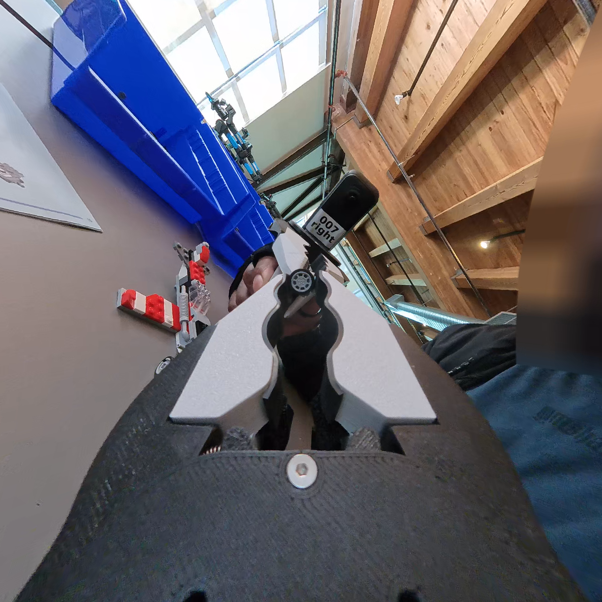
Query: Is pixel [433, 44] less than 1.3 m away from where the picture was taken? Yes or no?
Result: no
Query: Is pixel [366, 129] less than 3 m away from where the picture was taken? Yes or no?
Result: no
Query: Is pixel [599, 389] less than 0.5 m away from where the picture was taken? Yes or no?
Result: yes
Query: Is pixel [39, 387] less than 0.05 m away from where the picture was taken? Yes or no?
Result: no
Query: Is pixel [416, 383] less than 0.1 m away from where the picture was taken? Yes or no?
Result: yes
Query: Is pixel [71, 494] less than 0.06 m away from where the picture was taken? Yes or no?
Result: no
